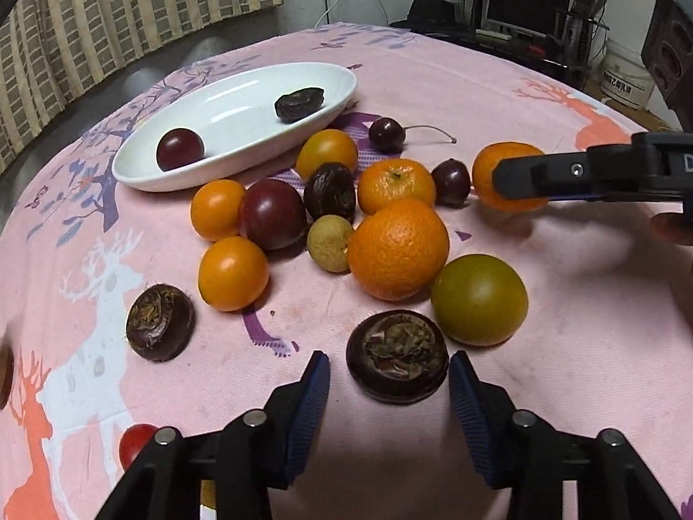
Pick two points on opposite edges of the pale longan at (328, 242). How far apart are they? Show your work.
Real span ~ 2.7 cm
Edge pixels: (326, 270), (332, 215)
Span in the image = sqrt((332 - 326)**2 + (270 - 215)**2) = 55 px
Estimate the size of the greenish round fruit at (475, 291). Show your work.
Real span ~ 3.9 cm
Edge pixels: (458, 257), (501, 343)
Span in the image = sqrt((501 - 458)**2 + (343 - 257)**2) = 96 px
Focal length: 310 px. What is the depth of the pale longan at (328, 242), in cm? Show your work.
Distance from the camera = focal length * real span / span in the image = 310 * 2.7 / 55 = 15.2 cm
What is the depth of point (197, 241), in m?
0.173
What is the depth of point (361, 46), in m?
0.427
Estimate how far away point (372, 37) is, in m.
0.460
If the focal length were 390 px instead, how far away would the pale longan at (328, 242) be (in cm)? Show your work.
Distance from the camera = focal length * real span / span in the image = 390 * 2.7 / 55 = 19.1 cm
